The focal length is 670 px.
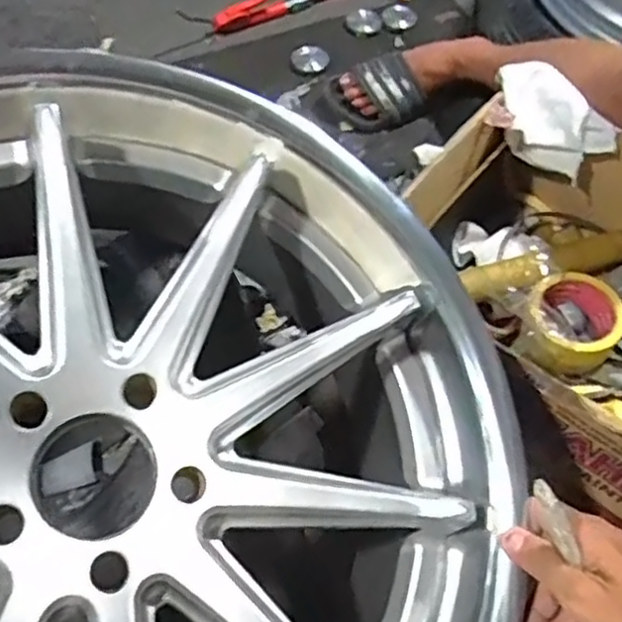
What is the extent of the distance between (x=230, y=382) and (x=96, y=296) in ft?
0.340

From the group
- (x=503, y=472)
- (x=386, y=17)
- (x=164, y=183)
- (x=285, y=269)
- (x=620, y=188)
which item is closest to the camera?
(x=503, y=472)

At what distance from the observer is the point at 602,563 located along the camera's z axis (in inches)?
14.98

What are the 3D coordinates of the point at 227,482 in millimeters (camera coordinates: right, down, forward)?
(-52, 108, 425)

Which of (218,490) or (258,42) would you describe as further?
(258,42)

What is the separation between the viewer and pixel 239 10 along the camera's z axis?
42.50 inches

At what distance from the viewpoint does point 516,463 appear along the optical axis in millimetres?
449

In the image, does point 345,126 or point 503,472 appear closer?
point 503,472

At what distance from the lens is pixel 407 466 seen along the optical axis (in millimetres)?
507

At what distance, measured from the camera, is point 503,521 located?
0.440 metres

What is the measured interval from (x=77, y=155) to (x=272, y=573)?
0.411 metres

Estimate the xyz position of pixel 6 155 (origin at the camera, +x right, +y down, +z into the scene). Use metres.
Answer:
(-0.213, -0.109, 0.470)

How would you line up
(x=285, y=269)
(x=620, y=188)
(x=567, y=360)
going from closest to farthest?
(x=285, y=269) → (x=567, y=360) → (x=620, y=188)

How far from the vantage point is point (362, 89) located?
967 millimetres

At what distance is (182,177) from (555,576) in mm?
368

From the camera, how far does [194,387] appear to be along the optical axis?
0.454 meters

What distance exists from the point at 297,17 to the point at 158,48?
23.8 centimetres

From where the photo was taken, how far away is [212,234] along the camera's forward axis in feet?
1.499

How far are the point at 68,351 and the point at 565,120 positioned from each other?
1.733ft

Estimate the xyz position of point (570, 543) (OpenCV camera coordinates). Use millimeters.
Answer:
(149, 133, 388)

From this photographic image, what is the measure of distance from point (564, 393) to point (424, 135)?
0.616m

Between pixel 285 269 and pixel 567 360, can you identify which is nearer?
pixel 285 269

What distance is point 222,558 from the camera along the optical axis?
16.53 inches
